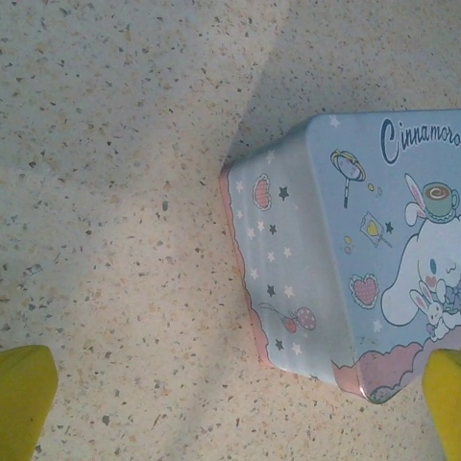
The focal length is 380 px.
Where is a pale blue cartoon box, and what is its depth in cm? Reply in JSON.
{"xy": [369, 220], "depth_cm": 16.9}
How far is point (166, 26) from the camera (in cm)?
21.0
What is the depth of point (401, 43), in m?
0.34
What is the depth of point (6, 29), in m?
0.17
